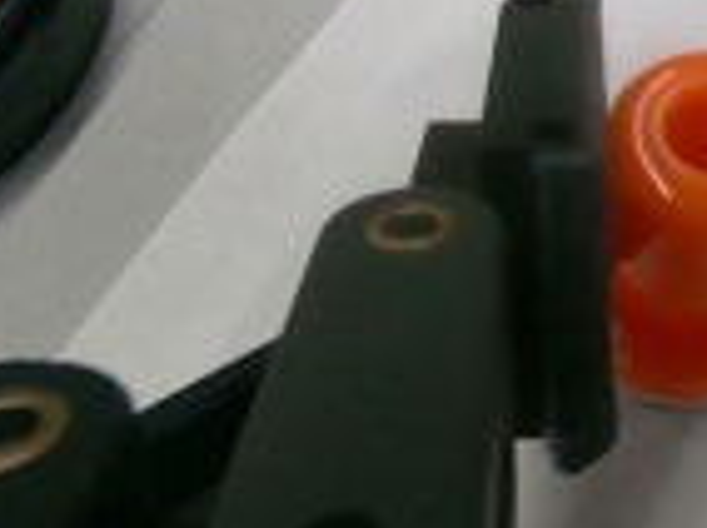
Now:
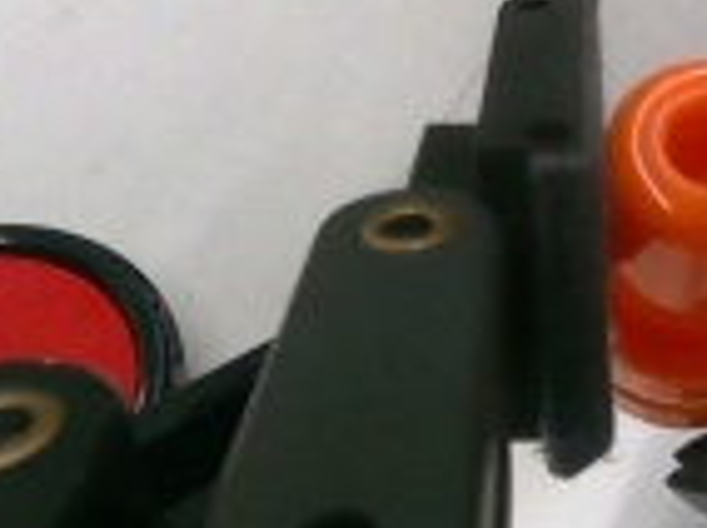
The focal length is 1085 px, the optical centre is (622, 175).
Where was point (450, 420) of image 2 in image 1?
on the gripper
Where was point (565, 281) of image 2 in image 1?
on the gripper
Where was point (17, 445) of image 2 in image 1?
on the gripper
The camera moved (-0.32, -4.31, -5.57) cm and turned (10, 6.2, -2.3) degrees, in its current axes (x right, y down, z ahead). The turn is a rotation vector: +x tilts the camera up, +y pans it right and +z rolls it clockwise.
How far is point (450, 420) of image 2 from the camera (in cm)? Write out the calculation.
Match in image 1: it moves with the camera, so can't triangulate
Estimated depth: about 5.8 cm
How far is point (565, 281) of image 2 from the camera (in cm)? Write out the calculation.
Match in image 1: it moves with the camera, so can't triangulate
Estimated depth: about 8.0 cm
